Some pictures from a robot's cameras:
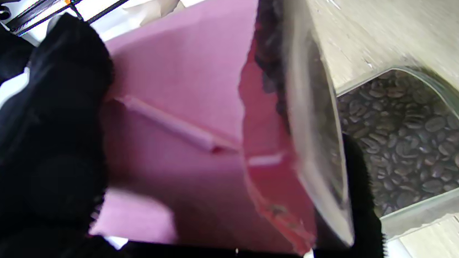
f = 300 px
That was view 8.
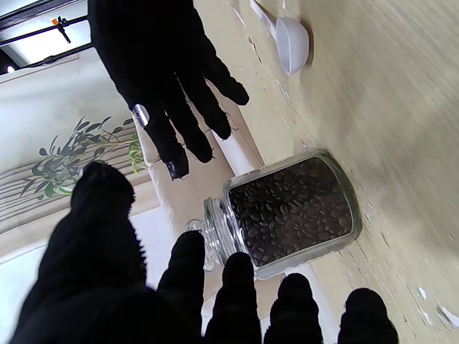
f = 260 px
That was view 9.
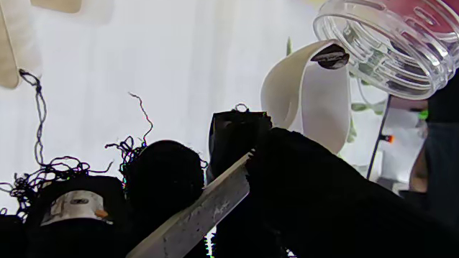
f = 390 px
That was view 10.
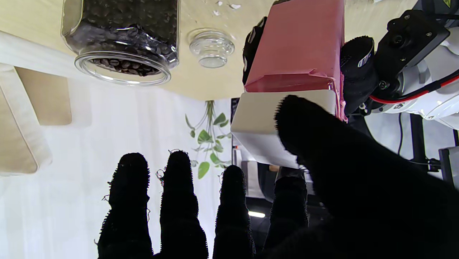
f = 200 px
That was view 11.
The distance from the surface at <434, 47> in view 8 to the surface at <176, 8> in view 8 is 38 inches.
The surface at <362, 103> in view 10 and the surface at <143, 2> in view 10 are 27 inches apart.
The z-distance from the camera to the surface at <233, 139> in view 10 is 5 inches.
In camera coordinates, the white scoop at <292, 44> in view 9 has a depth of 9 inches.
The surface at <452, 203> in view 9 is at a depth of 5 inches.
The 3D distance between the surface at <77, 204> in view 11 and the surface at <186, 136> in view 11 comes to 20 inches.
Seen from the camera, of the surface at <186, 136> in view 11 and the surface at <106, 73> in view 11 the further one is the surface at <186, 136> in view 11.
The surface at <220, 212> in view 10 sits 4 inches from the camera.
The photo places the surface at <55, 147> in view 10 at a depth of 18 inches.
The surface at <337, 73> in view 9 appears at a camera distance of 8 inches.
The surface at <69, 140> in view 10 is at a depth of 18 inches.
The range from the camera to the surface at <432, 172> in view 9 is 6 inches.
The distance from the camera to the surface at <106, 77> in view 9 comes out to 39 inches.
